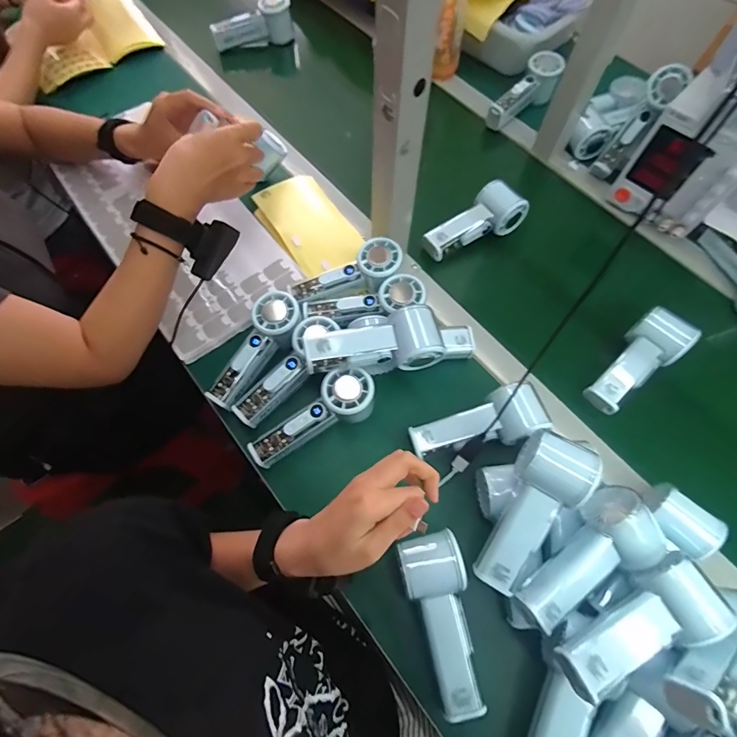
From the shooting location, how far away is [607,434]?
3.858 feet

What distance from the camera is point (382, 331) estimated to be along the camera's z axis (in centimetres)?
44.9

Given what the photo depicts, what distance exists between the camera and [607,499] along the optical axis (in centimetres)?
40.8

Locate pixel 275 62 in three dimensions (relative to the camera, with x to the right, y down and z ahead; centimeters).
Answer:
(-19.9, -65.4, 87.2)

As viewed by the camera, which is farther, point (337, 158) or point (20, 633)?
point (337, 158)

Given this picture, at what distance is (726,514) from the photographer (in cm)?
87.0

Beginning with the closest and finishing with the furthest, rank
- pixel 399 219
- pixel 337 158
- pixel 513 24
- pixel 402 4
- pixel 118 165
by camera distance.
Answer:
pixel 402 4, pixel 399 219, pixel 118 165, pixel 513 24, pixel 337 158

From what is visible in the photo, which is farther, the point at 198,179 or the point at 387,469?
the point at 198,179

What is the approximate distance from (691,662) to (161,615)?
412mm

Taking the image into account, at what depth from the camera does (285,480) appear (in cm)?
48.2

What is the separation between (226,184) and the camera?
478 mm

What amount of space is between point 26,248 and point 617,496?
737 mm

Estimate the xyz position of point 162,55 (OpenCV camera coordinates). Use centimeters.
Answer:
(-41.0, -62.1, 81.1)

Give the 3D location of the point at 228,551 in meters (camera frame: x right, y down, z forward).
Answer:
(-0.136, 0.178, 0.396)

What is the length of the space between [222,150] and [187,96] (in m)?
0.115

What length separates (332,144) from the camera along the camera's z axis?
3.373 feet

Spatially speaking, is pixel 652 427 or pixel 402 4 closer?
pixel 402 4

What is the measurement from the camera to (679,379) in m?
1.051

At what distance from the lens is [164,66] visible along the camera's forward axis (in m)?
0.821

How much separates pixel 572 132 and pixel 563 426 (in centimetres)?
48.2

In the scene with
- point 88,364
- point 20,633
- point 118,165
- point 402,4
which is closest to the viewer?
point 20,633

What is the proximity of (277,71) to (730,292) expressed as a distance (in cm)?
94.4

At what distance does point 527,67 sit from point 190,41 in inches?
43.19
